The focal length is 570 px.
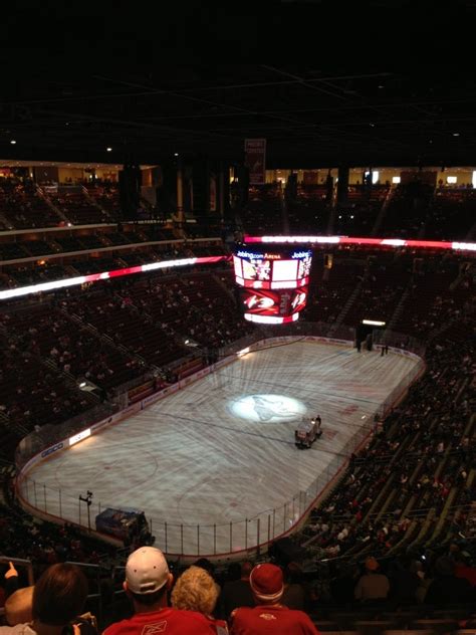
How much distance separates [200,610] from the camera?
3.00m

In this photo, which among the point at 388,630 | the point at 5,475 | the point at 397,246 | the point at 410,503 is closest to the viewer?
the point at 388,630

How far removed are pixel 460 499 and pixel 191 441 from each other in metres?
12.7

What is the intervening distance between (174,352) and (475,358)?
18.9 meters

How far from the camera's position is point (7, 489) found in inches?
849

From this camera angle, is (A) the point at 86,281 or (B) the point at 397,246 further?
(B) the point at 397,246

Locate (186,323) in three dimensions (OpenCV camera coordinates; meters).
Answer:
(-3.91, 0.42, 43.00)

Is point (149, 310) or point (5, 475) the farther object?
point (149, 310)

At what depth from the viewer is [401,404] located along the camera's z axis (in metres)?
30.1

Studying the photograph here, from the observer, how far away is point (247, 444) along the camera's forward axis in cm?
2645

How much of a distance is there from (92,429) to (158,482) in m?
6.45

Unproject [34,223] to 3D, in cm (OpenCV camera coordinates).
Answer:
(-1471, -679, 4116)

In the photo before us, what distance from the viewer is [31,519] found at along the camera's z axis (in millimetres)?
19406

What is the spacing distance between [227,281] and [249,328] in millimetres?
9349

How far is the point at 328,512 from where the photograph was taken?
1939 cm

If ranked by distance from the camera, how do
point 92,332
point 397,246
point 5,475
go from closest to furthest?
1. point 5,475
2. point 92,332
3. point 397,246

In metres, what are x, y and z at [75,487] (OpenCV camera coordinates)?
(-6.31, 6.62, 22.12)

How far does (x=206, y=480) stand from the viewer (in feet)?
75.2

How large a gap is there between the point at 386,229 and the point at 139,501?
42.7 meters

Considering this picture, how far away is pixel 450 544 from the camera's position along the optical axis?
33.6ft

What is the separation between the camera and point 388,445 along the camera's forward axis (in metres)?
23.5

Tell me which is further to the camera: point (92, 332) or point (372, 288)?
point (372, 288)

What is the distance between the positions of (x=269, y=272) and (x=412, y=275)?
1185 inches
